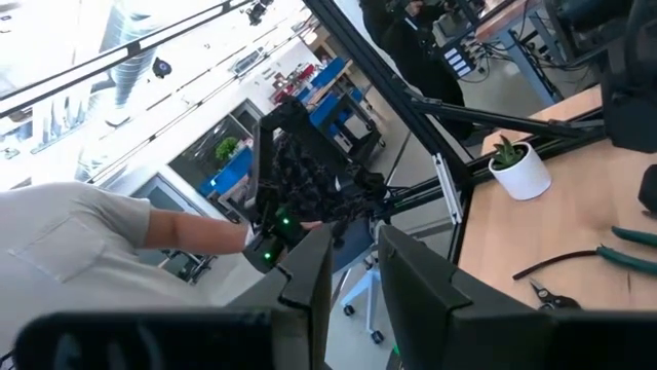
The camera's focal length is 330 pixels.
The distance between the lens and pixel (x=296, y=192) is 2.00 m.
Between pixel (x=52, y=177) and pixel (x=23, y=78), the one that comes first in depth is pixel (x=23, y=78).
The z-distance from the camera to pixel (x=552, y=70) is 2.04 m.
The depth of pixel (x=59, y=58) is 2.64 m.
From pixel (x=139, y=72) to pixel (x=52, y=177) it is 1.61 m.
In the comparison between pixel (x=139, y=72) and pixel (x=466, y=50), the closer to the camera is pixel (x=466, y=50).
Between pixel (x=296, y=192) and pixel (x=23, y=78), the distance is 2.32 m.
